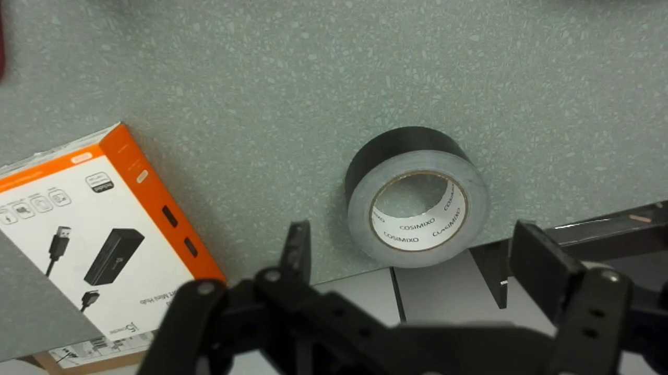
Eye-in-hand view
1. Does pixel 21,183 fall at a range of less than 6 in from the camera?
Nope
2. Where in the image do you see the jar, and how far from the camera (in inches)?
I can't spot any jar.
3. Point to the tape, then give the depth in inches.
402,141, 12.2 in
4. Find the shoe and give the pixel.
This image doesn't seem to have a shoe in it.
